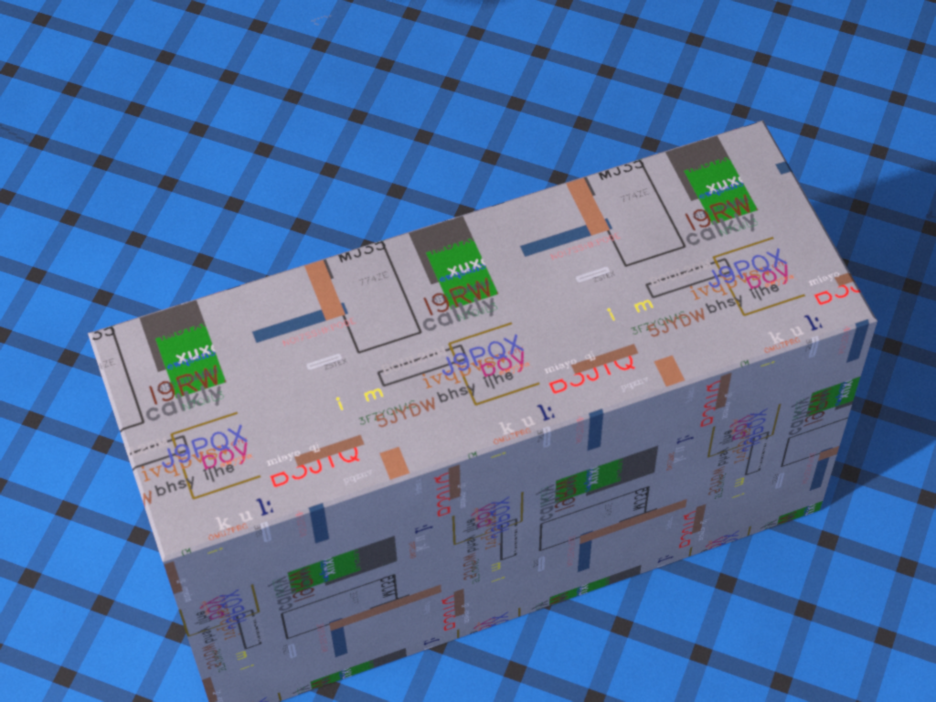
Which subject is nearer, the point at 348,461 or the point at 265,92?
the point at 348,461

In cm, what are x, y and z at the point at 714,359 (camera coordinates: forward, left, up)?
(44.0, -5.3, -0.2)

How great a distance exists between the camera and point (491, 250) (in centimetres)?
45.6

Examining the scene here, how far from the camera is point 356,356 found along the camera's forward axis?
0.442 metres

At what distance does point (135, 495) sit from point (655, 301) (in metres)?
0.160

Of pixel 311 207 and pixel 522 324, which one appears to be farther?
pixel 311 207

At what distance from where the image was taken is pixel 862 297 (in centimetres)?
44.8

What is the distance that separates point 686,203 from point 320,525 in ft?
0.367

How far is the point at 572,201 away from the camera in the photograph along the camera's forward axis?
46.2 cm

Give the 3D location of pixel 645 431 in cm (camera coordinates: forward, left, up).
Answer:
(45.0, -3.9, -1.8)

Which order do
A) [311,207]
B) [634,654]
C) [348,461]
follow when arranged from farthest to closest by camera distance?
[311,207]
[634,654]
[348,461]

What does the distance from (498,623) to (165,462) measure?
4.60 inches

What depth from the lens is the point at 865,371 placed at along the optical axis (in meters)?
0.547

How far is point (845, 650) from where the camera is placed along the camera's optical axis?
0.506 m

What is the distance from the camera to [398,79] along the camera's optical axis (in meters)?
0.601

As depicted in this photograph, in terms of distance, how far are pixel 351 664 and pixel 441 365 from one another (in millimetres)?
96

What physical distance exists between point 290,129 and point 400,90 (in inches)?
1.38

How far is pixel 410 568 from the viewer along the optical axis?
18.25 inches

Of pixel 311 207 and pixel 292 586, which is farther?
pixel 311 207

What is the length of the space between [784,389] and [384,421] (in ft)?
0.304

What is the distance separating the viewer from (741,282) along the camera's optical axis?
1.478 feet

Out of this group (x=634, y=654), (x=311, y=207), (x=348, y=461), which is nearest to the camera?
(x=348, y=461)

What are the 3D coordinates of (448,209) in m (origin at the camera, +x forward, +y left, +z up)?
(0.576, 0.006, 0.040)
